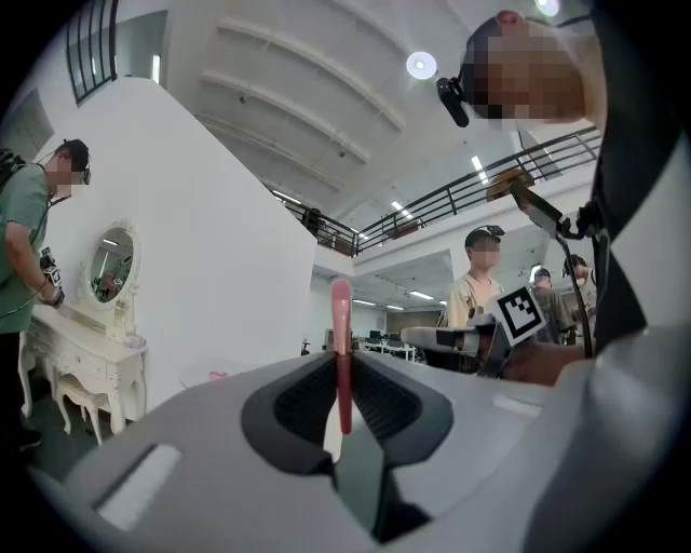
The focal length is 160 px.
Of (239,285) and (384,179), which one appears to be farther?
(384,179)

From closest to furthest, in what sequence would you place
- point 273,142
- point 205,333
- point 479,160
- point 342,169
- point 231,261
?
point 205,333
point 231,261
point 479,160
point 273,142
point 342,169

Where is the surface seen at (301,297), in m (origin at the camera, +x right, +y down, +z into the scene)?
(-0.413, 0.214, 1.520)

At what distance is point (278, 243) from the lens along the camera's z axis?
147.2 cm

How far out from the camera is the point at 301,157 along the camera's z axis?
16.320ft

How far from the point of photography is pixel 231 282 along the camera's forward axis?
1.159 meters

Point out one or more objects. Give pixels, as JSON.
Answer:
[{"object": "pink stick", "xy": [340, 346]}]

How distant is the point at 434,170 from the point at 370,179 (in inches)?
96.65

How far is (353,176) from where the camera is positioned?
5.698 meters

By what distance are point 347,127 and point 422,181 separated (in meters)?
3.398

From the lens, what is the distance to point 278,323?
4.359 ft

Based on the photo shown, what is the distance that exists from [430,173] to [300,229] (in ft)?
19.448

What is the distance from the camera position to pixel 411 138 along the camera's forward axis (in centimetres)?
381.2

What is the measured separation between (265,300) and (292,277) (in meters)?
0.336

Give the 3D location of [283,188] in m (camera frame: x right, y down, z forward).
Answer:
(-2.632, -3.718, 6.251)

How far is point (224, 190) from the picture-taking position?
3.957 feet

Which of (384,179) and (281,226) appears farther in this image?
(384,179)

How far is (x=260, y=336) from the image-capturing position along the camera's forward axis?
47.80 inches
